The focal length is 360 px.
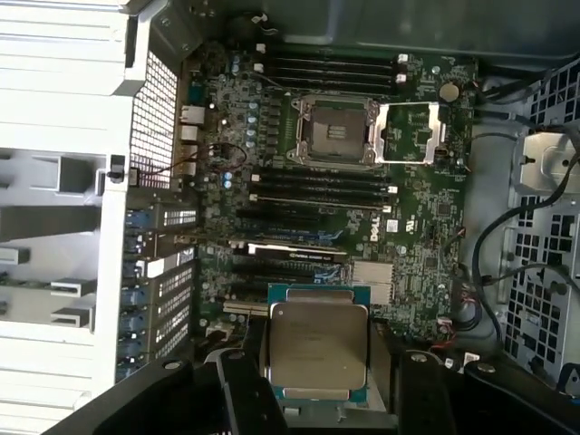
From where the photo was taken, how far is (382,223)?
38.7 cm

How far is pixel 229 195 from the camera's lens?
1.282 feet

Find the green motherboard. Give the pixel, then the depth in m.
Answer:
(409, 227), 0.386 m

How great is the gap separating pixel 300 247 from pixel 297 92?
174 millimetres

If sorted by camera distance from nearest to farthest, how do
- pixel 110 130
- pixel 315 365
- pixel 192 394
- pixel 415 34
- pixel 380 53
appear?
1. pixel 192 394
2. pixel 315 365
3. pixel 110 130
4. pixel 415 34
5. pixel 380 53

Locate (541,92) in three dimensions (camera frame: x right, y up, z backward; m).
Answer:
(0.262, 0.135, -0.370)

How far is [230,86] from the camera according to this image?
38.7cm

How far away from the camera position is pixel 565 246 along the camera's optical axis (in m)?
0.312

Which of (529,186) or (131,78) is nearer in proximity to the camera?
(131,78)

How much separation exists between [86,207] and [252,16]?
10.80 inches

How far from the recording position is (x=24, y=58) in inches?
16.55

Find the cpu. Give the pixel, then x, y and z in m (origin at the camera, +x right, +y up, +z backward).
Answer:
(319, 351), at (0.013, -0.057, -0.157)

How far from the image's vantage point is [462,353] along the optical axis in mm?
378

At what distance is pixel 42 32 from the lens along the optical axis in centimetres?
41.8

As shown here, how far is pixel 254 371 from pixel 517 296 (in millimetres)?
374

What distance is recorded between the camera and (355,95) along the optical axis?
0.381 m

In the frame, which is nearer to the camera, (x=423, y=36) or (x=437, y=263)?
(x=423, y=36)

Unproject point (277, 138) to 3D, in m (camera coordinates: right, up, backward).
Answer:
(-0.014, 0.090, -0.386)

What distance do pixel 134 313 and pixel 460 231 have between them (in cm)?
31.9
